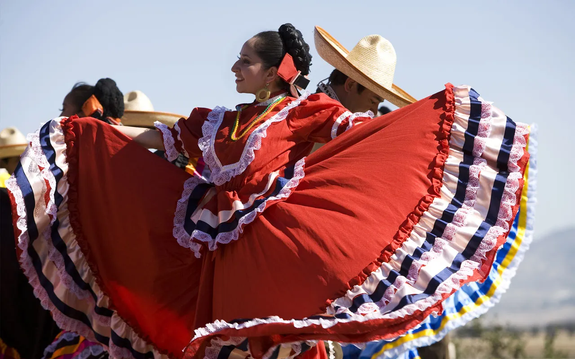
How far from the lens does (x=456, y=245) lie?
5.44 metres

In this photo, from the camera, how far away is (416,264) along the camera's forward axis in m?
5.22

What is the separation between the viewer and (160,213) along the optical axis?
249 inches

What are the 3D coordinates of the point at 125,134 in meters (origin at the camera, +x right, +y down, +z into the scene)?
(-0.80, -0.22, 6.62)

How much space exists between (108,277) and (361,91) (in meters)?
2.57

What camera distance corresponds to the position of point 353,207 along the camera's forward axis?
550 cm

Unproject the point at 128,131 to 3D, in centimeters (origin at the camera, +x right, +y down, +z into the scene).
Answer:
(-79, -24, 666)

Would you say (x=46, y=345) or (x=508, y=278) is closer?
(x=508, y=278)

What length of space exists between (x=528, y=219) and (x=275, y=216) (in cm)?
105

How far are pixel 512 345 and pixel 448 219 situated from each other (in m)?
19.2

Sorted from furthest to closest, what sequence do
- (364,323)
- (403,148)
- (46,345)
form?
1. (46,345)
2. (403,148)
3. (364,323)

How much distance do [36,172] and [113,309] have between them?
2.43 feet

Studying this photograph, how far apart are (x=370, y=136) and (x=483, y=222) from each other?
729mm

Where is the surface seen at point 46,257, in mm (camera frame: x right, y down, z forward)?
(-1125, 365, 6301)

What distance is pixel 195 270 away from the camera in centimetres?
622

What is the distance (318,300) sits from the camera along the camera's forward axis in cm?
520

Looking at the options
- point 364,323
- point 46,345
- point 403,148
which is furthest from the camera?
point 46,345

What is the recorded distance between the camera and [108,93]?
8.82 m

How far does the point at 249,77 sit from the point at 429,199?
1.30m

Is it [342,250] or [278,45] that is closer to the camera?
[342,250]

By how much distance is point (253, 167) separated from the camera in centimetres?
603

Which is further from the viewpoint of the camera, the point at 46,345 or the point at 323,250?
the point at 46,345

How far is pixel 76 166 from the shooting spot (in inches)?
256
